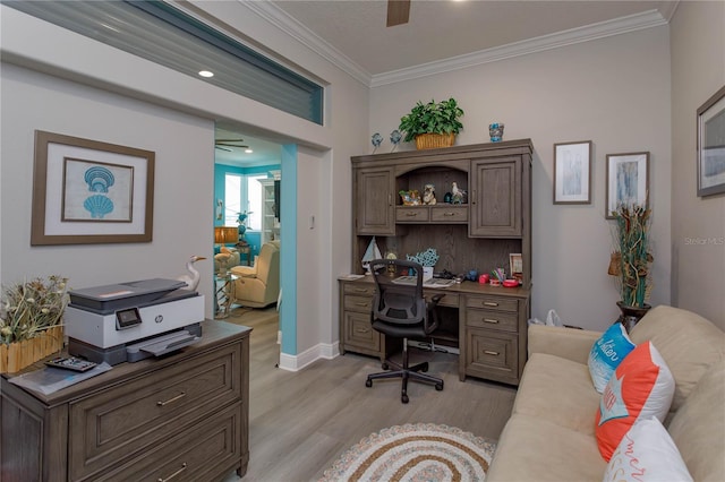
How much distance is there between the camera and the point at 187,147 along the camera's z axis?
2.27 m

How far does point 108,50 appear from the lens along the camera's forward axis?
5.87ft

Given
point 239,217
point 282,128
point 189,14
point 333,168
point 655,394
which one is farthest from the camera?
point 239,217

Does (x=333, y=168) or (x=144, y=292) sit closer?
(x=144, y=292)

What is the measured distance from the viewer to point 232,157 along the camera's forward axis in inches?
303

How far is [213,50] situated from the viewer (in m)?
2.43

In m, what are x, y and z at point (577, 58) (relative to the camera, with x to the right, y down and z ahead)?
(1.89, -1.61, 3.18)

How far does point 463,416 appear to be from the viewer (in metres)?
2.49

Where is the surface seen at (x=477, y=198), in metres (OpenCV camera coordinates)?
(1.01, -0.37, 3.18)

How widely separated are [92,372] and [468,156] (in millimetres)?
2973

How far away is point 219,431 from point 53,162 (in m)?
1.49

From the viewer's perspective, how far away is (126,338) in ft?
4.64

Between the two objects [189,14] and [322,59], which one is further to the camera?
[322,59]

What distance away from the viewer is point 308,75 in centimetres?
323

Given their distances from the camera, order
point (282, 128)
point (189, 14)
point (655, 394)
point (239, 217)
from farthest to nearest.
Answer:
point (239, 217)
point (282, 128)
point (189, 14)
point (655, 394)

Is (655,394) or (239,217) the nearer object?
(655,394)

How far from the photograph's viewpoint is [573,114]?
3.20 meters

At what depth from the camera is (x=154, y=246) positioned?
6.92 feet

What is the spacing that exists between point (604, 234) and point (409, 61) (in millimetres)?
2463

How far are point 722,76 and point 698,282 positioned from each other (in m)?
1.17

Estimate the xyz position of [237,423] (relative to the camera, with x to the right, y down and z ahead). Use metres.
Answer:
(-0.64, 0.93, 1.84)

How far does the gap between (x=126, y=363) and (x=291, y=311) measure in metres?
1.91

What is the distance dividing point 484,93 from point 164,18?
278cm
